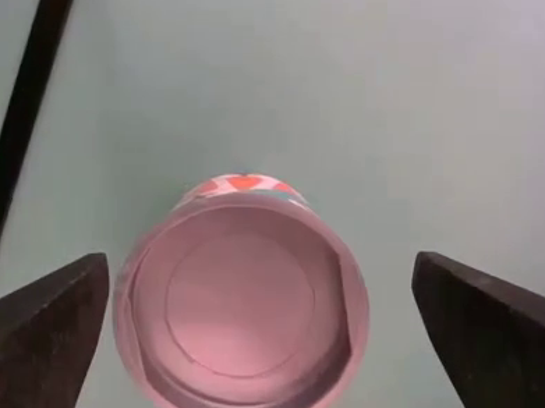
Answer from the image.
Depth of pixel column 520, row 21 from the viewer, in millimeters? around 155 millimeters
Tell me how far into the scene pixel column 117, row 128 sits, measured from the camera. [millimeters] around 158 millimeters
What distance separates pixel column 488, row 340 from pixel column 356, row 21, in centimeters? around 11.0 centimeters
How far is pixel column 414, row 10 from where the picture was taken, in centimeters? around 15.4 centimeters
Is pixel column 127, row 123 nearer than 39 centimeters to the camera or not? yes
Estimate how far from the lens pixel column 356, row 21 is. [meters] around 0.154 meters
